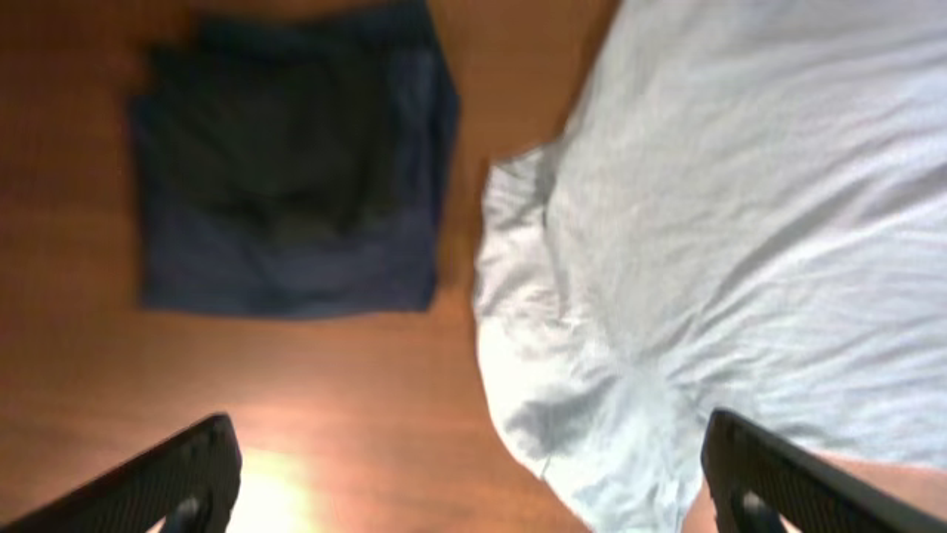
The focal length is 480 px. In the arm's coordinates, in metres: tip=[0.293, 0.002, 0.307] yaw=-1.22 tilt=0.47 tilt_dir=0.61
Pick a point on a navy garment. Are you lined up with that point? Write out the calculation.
Navy garment: at (218, 273)
Where the gripper would land: (522, 306)
Error right in the picture: about -0.261 m
Error up in the picture: about 0.025 m
Picture right, in the arm's axes = (cos(yaw), sin(yaw)) = (cos(-1.22), sin(-1.22)) = (0.344, -0.939)
Picture up, in the arm's axes = (-sin(yaw), cos(yaw)) = (0.939, 0.344)
Move = error right * picture right + error up * picture up = -0.261 * (0.344, -0.939) + 0.025 * (0.939, 0.344) = (-0.066, 0.254) m
New position = tip + move = (0.293, 0.002) + (-0.066, 0.254) = (0.227, 0.256) m
Distance to move = sqrt((-0.066)^2 + 0.254^2) = 0.262 m
Lined up (within 0.02 m)? 0.262 >= 0.02, so no
